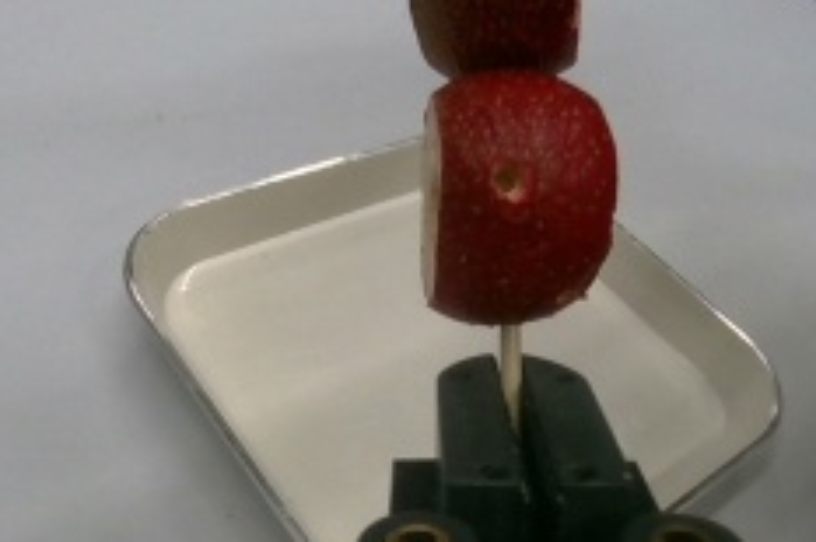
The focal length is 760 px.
**How wide is the red hawthorn-like fruit near <516, 138> where the fingers would close on it?**
The red hawthorn-like fruit near <516, 138>: about 22 mm.

**Which is the far one, the metal tray or the red hawthorn-like fruit near <516, 138>?**
That's the metal tray.

**Let me check the distance from the metal tray near <274, 284> to the red hawthorn-like fruit near <516, 138>.**
158 mm

